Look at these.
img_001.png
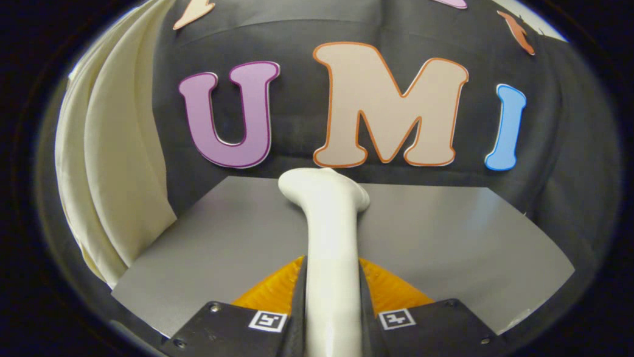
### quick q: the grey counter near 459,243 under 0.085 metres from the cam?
nope

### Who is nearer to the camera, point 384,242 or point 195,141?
point 384,242

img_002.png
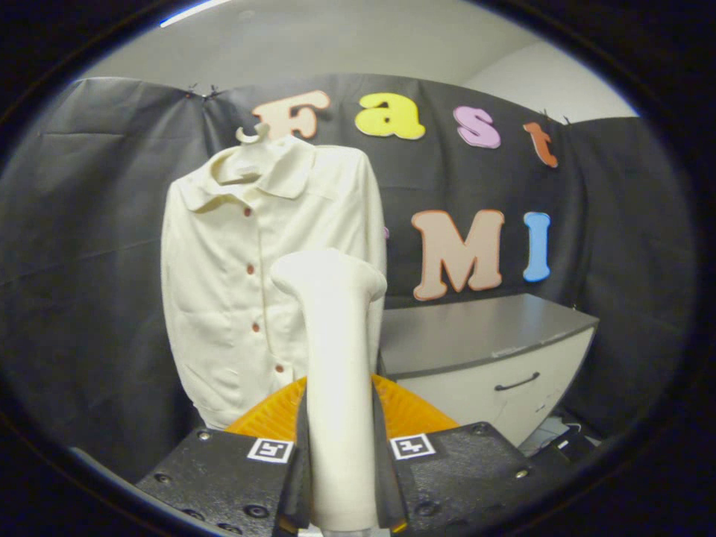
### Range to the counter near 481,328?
about 0.443 metres

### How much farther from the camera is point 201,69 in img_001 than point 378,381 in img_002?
0.233 metres

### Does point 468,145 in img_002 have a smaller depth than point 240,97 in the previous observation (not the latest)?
nope

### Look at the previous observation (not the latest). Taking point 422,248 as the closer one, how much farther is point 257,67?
about 0.178 metres

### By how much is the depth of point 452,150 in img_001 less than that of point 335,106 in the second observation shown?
0.224 metres

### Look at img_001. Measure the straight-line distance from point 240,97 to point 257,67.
about 0.085 metres

